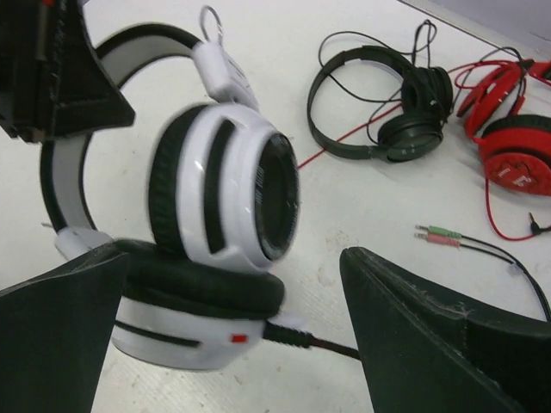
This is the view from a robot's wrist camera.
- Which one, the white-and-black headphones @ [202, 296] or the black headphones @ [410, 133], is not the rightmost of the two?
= the white-and-black headphones
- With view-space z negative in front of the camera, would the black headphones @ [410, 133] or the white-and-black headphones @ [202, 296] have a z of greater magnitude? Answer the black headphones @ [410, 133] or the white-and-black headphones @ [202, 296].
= the black headphones
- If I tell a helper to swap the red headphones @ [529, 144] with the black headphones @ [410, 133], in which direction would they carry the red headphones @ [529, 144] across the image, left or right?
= left
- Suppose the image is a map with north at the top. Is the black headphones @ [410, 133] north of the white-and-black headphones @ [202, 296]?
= yes
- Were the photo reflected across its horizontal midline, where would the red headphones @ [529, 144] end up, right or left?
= right
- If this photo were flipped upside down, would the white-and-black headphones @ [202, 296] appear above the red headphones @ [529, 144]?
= yes
